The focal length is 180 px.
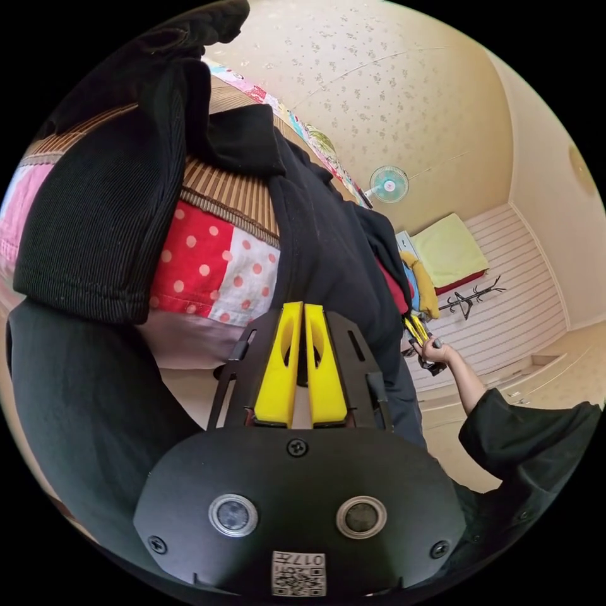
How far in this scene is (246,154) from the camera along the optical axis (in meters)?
0.20

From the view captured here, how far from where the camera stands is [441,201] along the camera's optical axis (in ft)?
6.89

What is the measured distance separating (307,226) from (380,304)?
35.8 centimetres

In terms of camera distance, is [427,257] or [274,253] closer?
[274,253]

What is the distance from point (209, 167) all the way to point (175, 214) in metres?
0.11

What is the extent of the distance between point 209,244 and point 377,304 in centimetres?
45.7

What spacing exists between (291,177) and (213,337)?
0.35m

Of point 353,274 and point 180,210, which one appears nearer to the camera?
point 180,210

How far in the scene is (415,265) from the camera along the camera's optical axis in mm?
976

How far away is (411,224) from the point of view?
103.25 inches

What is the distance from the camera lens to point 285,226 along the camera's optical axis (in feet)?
0.78

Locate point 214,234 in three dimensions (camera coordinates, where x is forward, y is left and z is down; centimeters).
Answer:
(16.7, 10.0, -8.1)

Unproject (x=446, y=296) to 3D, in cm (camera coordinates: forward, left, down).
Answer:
(258.8, -249.7, -24.0)

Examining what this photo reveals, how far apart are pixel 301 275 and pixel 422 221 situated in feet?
11.32

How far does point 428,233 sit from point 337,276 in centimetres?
334.7

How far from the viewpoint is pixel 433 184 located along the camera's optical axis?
6.074ft

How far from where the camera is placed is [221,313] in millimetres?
192

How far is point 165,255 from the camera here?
0.13 metres

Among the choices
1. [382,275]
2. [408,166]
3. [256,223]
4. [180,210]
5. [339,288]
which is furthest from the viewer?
[408,166]

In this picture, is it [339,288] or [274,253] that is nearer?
[274,253]

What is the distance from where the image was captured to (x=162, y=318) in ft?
0.50

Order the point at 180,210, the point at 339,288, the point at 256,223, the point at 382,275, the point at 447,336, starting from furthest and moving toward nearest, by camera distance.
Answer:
the point at 447,336 → the point at 382,275 → the point at 339,288 → the point at 256,223 → the point at 180,210

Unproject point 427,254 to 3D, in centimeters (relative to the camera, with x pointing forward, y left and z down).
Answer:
(258.7, -210.3, -95.8)
